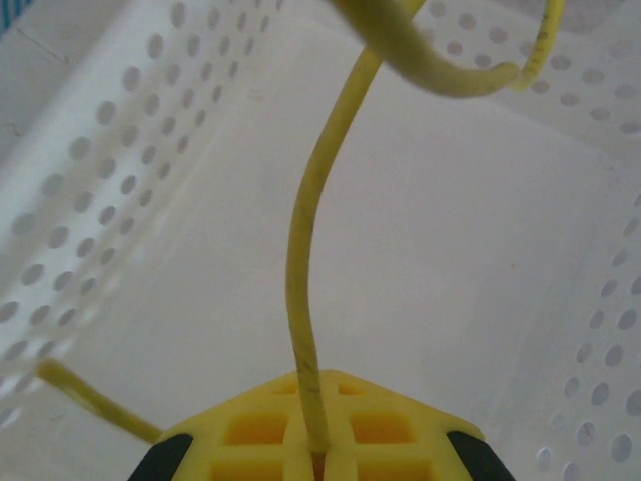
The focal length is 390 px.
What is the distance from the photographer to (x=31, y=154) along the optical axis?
0.382 feet

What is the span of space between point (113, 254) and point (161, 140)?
2.13 inches

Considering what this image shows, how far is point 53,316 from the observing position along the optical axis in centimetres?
15.5

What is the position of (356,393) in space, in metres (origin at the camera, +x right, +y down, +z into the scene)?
(0.008, 0.030, 0.079)

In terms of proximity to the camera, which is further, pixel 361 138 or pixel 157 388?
pixel 361 138

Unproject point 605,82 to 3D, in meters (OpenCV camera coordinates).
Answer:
(0.123, -0.067, 0.165)

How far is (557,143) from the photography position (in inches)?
7.69

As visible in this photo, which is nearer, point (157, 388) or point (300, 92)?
point (157, 388)

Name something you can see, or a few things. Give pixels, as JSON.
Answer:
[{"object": "held yellow cable", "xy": [301, 261]}]

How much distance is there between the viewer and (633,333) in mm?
139

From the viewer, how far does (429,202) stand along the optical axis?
0.627 ft

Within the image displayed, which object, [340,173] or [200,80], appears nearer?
[200,80]

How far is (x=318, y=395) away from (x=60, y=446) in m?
0.17

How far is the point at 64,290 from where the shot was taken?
15.4cm

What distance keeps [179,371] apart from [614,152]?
0.23 meters

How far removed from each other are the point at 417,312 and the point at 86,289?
145 mm

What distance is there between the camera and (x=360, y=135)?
0.654 feet

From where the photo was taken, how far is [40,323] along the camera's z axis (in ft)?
0.49
